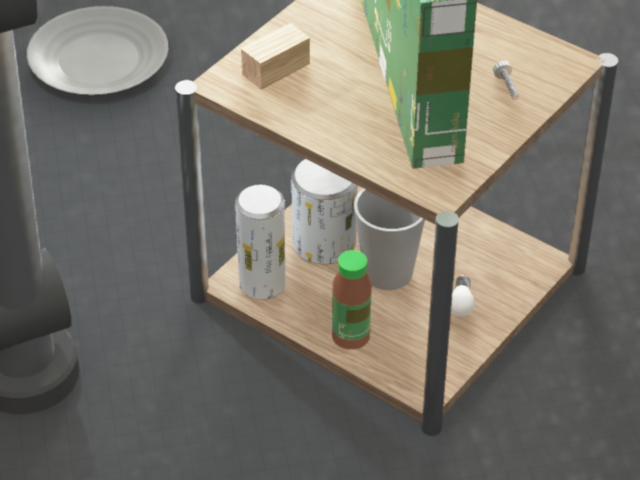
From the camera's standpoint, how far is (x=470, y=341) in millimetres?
1931

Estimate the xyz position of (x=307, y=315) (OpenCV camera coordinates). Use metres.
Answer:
(-0.014, 0.084, 1.958)

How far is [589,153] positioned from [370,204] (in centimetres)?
25.1

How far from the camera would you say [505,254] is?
2.03 m

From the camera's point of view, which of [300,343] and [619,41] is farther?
[619,41]

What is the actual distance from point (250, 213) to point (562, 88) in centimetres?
35.9

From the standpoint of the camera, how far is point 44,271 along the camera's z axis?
1805mm

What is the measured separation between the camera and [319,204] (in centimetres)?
194.3

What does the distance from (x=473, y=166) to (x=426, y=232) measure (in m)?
0.36

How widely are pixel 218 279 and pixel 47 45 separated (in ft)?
1.62

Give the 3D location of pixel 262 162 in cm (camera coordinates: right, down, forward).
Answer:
(-7.1, -9.6, 216.2)

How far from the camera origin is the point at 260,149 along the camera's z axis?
7.148 feet

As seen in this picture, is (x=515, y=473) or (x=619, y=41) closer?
(x=515, y=473)

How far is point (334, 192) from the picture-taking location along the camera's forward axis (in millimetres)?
1940

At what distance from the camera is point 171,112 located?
222.9 cm

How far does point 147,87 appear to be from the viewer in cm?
226.4

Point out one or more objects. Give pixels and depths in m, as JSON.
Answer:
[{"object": "cup", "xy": [387, 240], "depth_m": 1.916}, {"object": "bottle", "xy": [351, 302], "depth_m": 1.869}]

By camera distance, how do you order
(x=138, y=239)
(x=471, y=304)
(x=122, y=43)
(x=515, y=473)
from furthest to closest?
(x=122, y=43), (x=138, y=239), (x=471, y=304), (x=515, y=473)
